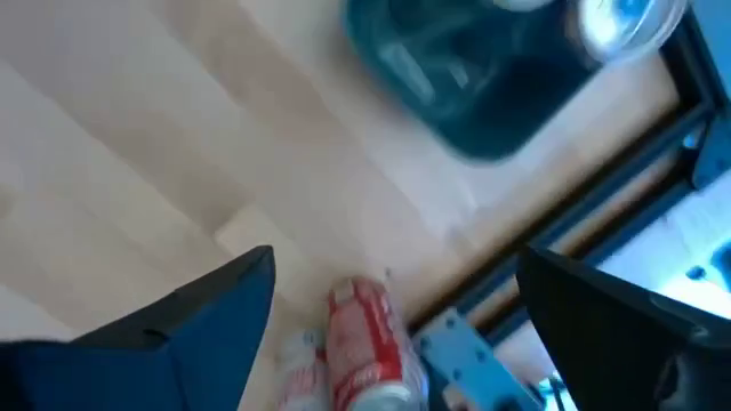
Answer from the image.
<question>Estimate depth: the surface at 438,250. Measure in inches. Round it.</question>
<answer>About 14 inches.</answer>
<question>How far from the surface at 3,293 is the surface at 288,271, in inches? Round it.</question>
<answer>About 9 inches.</answer>
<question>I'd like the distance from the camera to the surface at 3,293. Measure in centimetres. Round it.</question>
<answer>About 30 centimetres.</answer>
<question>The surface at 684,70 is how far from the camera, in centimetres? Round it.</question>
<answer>About 31 centimetres.</answer>
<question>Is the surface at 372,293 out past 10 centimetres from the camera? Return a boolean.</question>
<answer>True</answer>
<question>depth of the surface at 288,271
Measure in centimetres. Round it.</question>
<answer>About 33 centimetres.</answer>
